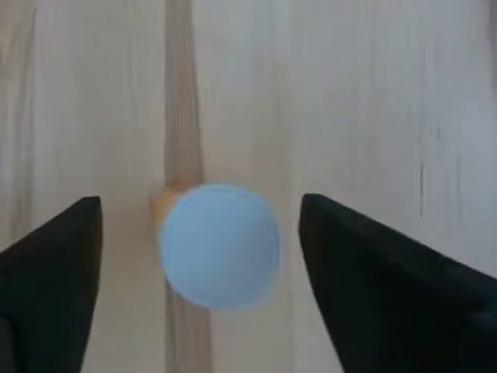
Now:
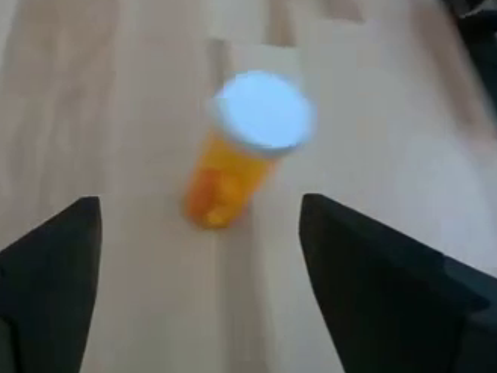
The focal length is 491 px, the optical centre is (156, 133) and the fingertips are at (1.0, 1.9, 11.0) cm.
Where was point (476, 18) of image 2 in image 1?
out of view
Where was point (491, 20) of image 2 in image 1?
out of view
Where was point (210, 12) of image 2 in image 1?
out of view
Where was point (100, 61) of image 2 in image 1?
[19, 3]
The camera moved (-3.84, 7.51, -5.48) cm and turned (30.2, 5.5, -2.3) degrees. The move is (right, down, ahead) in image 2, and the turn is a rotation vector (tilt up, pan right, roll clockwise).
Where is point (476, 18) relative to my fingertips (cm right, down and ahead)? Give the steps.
Same point in image 1: out of view, so can't triangulate
Depth by eye: about 25.6 cm
Right of the camera: about 16.9 cm
Down from the camera: about -6.0 cm
Offset = (right, down, depth) - fingertips = (16.9, -6.0, 25.6) - (1.0, 1.9, 11.0) = (15.9, -7.9, 14.6) cm
Between the fingers? no
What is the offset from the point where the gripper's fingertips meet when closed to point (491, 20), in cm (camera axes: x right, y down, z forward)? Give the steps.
Same point in image 1: out of view, so can't triangulate
Depth by eye: about 25.4 cm
Right of the camera: about 17.6 cm
Down from the camera: about -5.9 cm
Offset = (right, down, depth) - fingertips = (17.6, -5.9, 25.4) - (1.0, 1.9, 11.0) = (16.6, -7.8, 14.4) cm
Between the fingers? no
